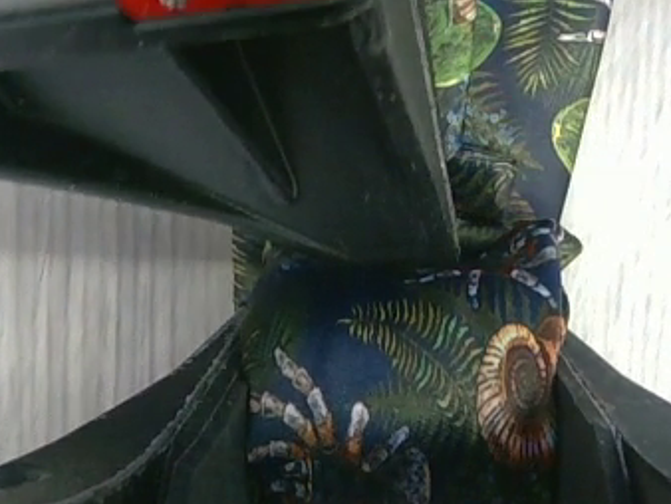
The spot at [102, 209] and the spot at [169, 163]: which is further from the camera?
=> The spot at [102, 209].
Please give distance of the spot at [425, 233] from the spot at [102, 209]. I need it in inches.
=> 3.0 inches.
In the actual world, the spot at [80, 300] is how far from the spot at [495, 399]? I need it in inches.
=> 3.6 inches.
How far is the spot at [80, 300] from me, looking through this camera? I need it in inches.
=> 6.3 inches.
What depth would a depth sensor at the camera report for the spot at [495, 399]? I need it in inches.
=> 4.2 inches.
